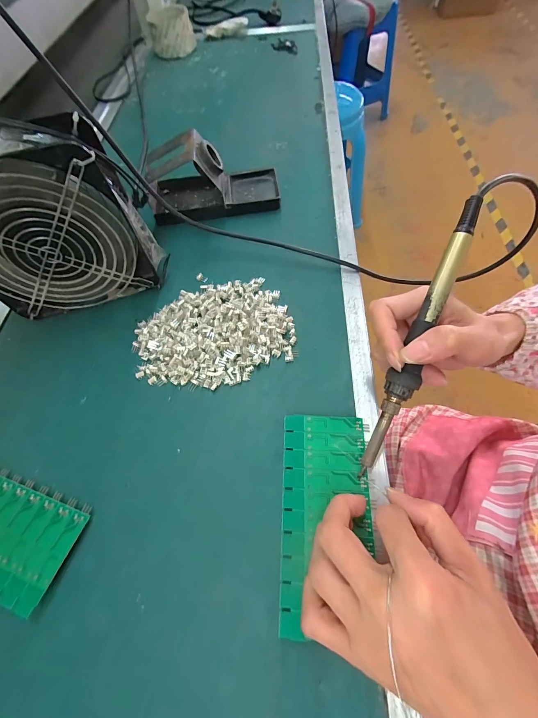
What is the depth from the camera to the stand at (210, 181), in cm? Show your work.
Edge pixels: (145, 176), (276, 176)
Real span across the view ~ 16.0 cm
Span in pixels = 276 - 145 = 131 px
Focal length ~ 310 px
Distance = focal length * real span / span in pixels = 310 * 16.0 / 131 = 37.9 cm
